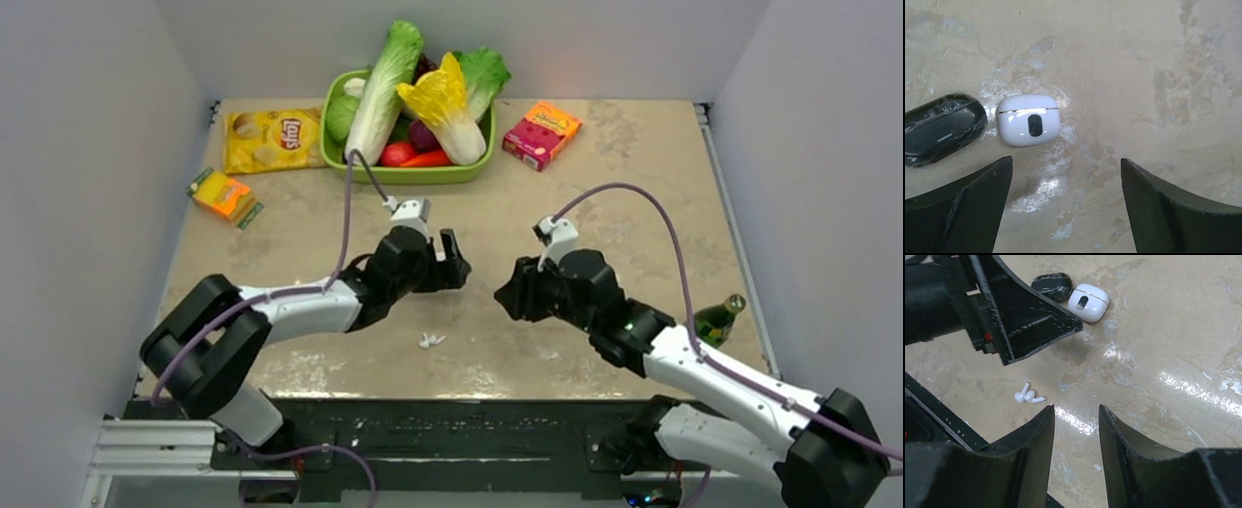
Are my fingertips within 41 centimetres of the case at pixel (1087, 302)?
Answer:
yes
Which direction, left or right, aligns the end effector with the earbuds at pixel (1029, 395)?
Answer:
left
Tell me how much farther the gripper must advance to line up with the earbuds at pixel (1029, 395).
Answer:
roughly 9.7 centimetres
